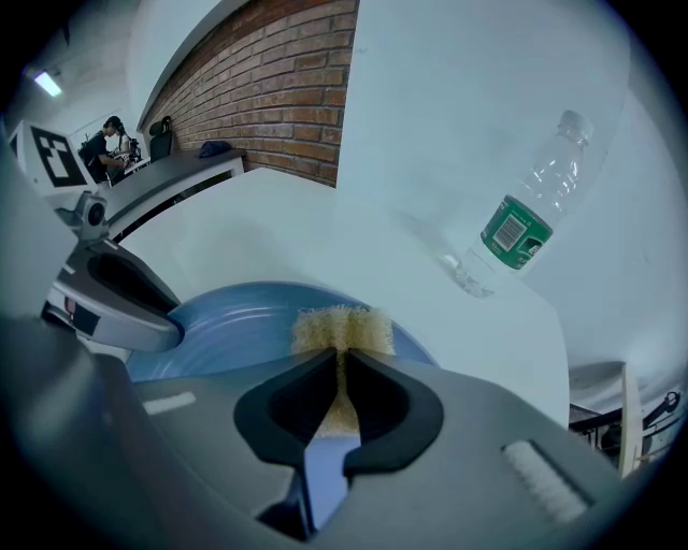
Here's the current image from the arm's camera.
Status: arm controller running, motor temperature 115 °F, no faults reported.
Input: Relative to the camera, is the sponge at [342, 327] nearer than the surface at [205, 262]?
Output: yes
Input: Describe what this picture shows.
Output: A gripper holds a tan sponge-like or bristly object over a blue dish on a white table, with a clear plastic bottle nearby and a brick wall and people in the background.
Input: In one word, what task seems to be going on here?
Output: Cleaning
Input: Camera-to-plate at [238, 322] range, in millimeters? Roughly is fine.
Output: 112
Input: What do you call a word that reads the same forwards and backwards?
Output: A word that reads the same in both directions is called a palindrome.
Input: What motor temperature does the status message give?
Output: 115 °F
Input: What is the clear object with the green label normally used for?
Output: It is normally used for holding water or another drink.
